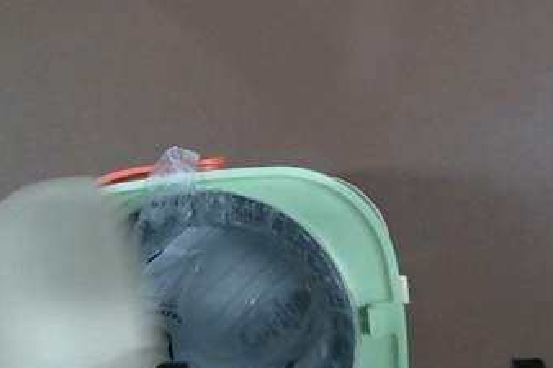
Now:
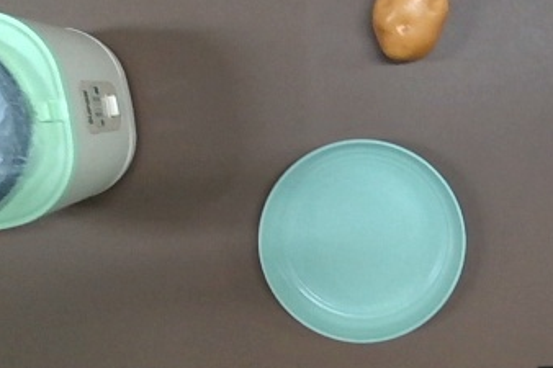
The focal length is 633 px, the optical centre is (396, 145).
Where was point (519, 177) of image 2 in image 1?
out of view
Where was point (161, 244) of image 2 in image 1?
out of view
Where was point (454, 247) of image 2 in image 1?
out of view
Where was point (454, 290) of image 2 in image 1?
out of view
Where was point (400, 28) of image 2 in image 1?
out of view
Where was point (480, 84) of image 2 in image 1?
out of view
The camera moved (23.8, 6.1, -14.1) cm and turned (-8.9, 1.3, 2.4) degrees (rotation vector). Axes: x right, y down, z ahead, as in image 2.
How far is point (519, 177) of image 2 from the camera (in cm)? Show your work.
In image 1: out of view, so can't triangulate
Depth by eye: about 62.2 cm
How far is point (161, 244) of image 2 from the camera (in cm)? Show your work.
In image 1: out of view, so can't triangulate
Depth by eye: about 62.8 cm
